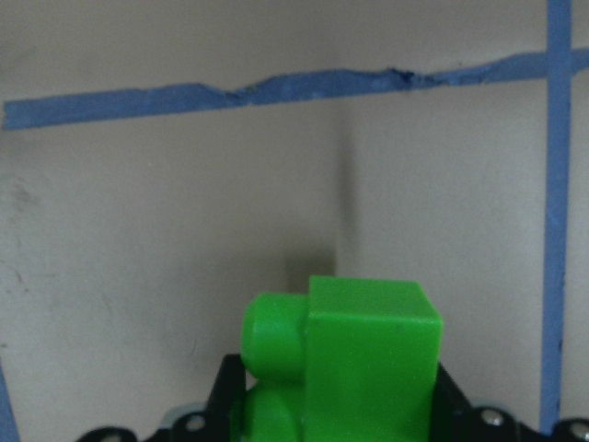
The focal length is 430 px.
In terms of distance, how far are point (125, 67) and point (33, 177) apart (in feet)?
0.177

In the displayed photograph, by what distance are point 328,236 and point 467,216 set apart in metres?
0.058

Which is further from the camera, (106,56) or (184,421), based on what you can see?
(106,56)

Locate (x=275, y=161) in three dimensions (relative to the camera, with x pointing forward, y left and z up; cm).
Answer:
(16.7, 0.8, 2.3)

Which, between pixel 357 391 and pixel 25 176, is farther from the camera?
pixel 25 176

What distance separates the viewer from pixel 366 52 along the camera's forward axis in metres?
0.162

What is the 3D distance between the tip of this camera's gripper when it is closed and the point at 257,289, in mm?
44

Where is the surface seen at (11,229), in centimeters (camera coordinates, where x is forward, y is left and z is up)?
(16.3, 10.9, -0.3)

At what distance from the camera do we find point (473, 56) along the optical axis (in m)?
0.165

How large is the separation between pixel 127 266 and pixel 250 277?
4.9cm

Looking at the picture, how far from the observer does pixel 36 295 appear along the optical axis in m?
0.169

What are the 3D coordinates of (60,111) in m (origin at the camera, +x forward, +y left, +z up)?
(0.157, 0.087, 0.040)

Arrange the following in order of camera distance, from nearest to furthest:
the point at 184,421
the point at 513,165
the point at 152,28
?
the point at 184,421, the point at 152,28, the point at 513,165

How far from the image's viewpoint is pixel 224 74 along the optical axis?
159 millimetres

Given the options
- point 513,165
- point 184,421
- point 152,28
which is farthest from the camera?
point 513,165

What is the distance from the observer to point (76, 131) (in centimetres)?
15.8

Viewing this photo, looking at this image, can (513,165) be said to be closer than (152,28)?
No

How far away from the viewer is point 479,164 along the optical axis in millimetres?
174

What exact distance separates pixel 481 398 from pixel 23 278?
0.200 metres

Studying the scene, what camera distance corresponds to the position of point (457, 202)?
176 millimetres

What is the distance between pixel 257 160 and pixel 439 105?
75mm

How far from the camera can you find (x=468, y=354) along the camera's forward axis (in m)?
0.190

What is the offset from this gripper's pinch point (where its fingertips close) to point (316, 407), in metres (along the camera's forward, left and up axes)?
(-0.032, 0.006, 0.002)

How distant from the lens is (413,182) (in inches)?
6.81

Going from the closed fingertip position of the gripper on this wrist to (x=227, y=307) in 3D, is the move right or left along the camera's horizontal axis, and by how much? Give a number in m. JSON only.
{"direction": "left", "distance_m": 0.040}

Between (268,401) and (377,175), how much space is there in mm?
93

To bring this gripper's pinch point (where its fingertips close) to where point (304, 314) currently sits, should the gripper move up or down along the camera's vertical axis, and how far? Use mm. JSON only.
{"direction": "up", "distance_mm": 28}
